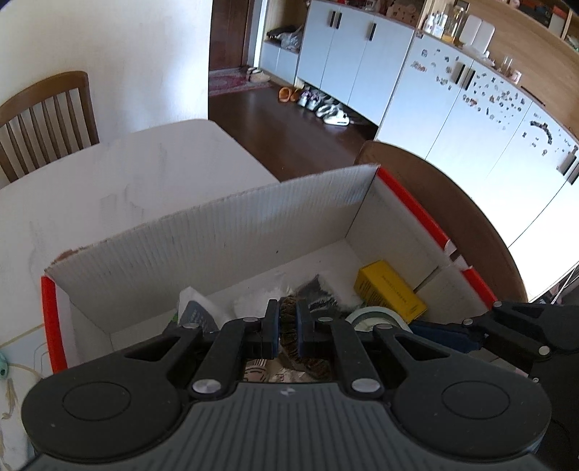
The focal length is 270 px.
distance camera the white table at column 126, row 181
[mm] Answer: 314
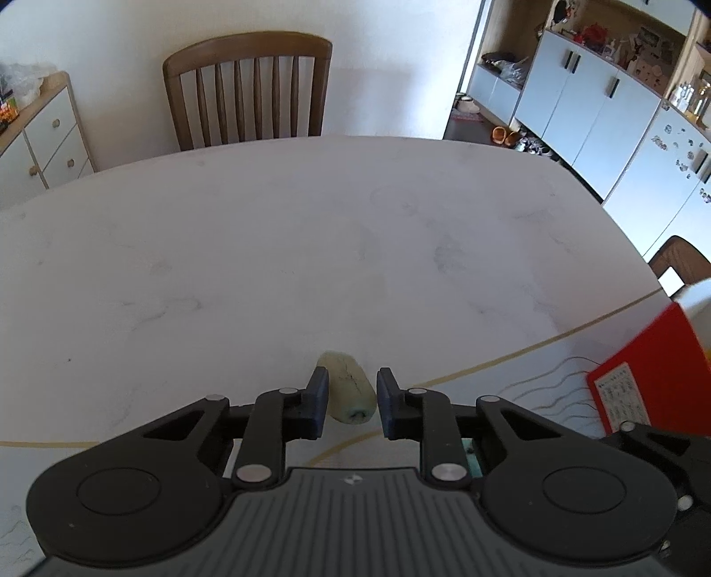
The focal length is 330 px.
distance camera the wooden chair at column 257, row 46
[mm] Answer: 654
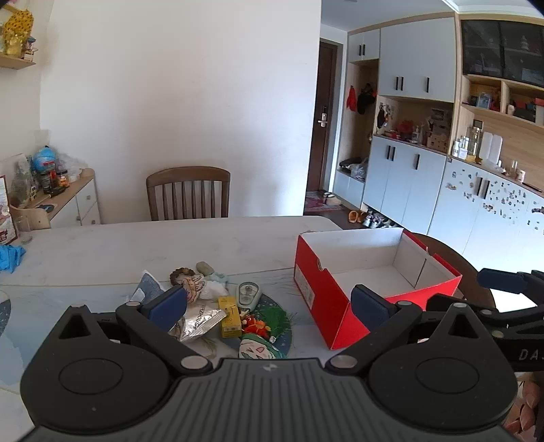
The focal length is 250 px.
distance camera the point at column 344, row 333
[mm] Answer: 350
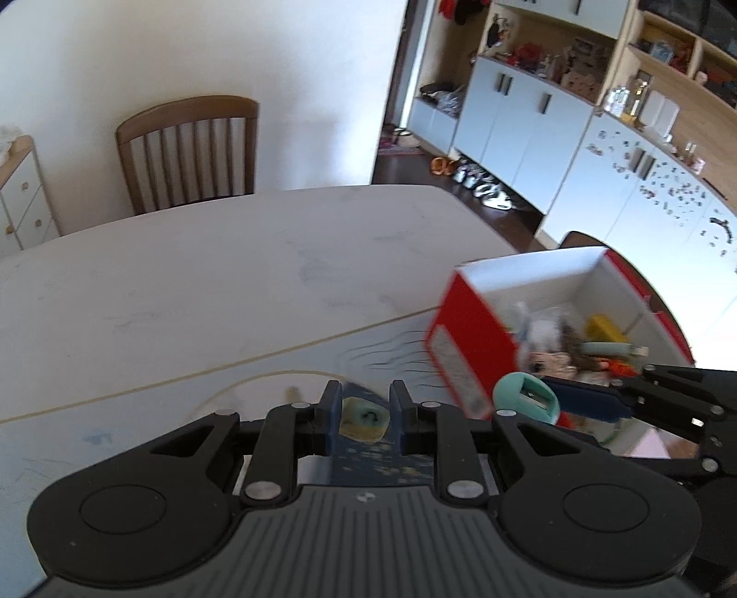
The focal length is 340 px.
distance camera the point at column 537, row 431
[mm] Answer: 82
